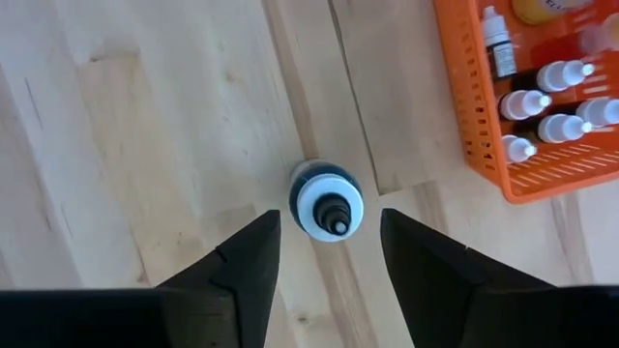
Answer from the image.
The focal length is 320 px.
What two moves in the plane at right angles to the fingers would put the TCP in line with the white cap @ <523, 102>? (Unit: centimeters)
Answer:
right by 12 cm and up by 3 cm
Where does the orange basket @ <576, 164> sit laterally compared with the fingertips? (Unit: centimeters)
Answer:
right by 16 cm
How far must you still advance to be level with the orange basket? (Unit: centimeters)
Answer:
9 cm
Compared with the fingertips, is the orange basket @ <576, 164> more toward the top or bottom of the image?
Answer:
top
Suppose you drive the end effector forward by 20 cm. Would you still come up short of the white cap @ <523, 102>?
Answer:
no
